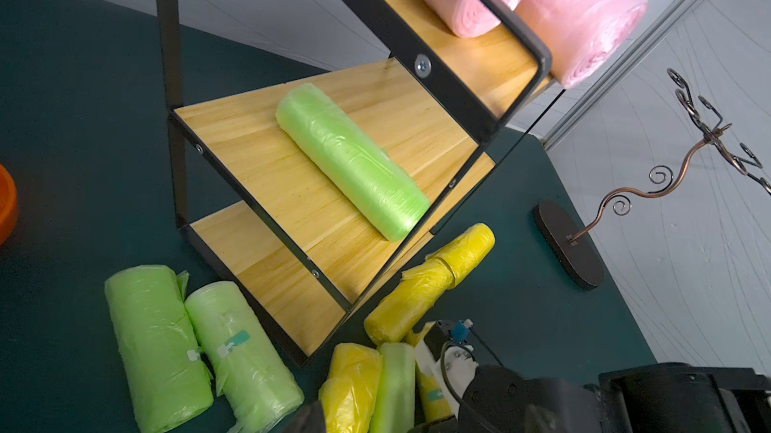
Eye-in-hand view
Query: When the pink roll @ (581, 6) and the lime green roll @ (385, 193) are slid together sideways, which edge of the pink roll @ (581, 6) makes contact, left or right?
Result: left
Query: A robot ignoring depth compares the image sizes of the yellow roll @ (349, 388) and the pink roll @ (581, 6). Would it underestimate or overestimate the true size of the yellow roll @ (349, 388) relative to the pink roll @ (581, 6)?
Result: underestimate
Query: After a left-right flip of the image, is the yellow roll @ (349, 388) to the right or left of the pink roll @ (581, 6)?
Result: right
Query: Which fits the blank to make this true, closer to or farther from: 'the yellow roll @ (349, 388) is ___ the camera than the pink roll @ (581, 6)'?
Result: farther from
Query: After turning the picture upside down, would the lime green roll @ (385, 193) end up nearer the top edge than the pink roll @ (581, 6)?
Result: yes
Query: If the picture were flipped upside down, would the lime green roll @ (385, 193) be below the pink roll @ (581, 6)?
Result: no
